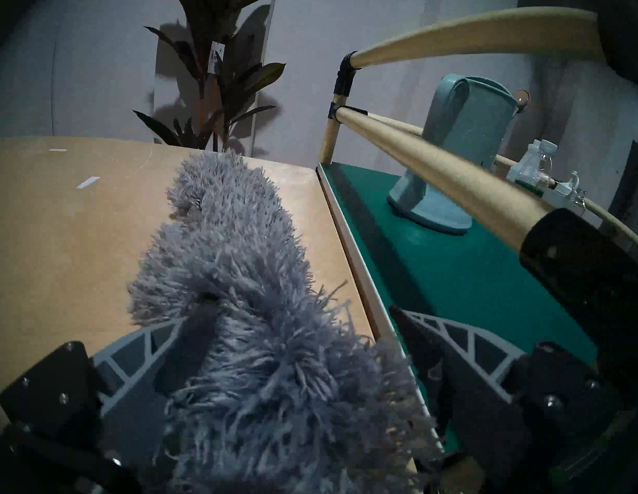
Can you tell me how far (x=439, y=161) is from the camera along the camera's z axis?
161 millimetres

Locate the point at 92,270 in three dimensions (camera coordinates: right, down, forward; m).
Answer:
(-0.193, 0.021, 0.186)

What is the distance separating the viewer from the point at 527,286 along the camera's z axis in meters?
0.294

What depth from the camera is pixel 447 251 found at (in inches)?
12.63

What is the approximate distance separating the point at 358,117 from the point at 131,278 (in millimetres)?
329

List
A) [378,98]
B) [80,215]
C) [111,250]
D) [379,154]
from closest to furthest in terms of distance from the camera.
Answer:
1. [111,250]
2. [80,215]
3. [378,98]
4. [379,154]

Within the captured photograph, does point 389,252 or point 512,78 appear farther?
point 512,78

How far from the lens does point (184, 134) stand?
1.027 meters

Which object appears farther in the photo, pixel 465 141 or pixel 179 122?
pixel 179 122

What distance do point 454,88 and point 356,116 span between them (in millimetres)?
132

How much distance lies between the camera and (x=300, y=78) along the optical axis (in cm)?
129.4

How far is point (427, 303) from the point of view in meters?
0.220

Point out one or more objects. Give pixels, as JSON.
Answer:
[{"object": "duster", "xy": [236, 268]}]

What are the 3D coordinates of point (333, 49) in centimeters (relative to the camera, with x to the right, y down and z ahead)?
(8.3, -106.2, 123.3)

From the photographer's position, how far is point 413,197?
0.369m

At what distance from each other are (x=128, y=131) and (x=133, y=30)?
1.822 feet

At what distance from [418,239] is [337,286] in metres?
0.148

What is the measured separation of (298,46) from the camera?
1204mm
